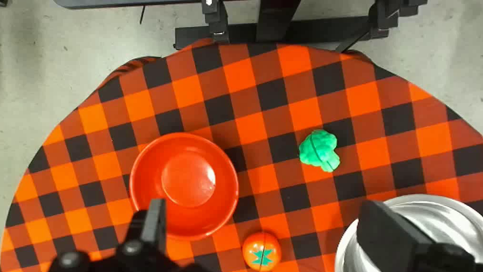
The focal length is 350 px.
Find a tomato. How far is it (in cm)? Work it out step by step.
Position in the image: (262, 252)
Edges: (242, 256), (279, 248)
Apparent size = √((279 - 242)² + (256 - 248)²) = 38 px
True size ≈ 5.7 cm
Distance from the camera = focal length × true size / apparent size = 350 × 5.7 / 38 = 52.5 cm
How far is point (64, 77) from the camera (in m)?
1.377
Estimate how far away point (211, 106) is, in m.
0.545
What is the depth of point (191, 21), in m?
1.252
